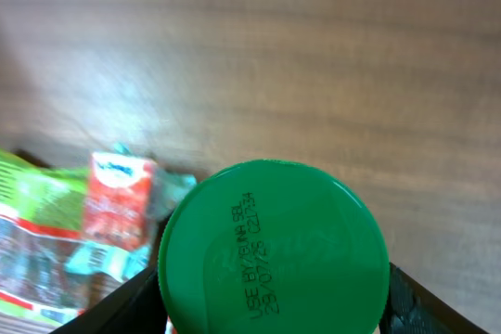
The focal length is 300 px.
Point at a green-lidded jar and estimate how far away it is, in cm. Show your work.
Position in the image: (274, 260)
Edges: (160, 247), (385, 247)
Span in pixels = 385 − 160 = 225 px
Real span ≈ 6.2 cm
Depth = focal length × real span ÷ span in pixels = 300 × 6.2 ÷ 225 = 8.3 cm
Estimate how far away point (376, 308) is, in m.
0.077
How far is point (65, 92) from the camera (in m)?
0.318
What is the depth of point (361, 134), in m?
0.294
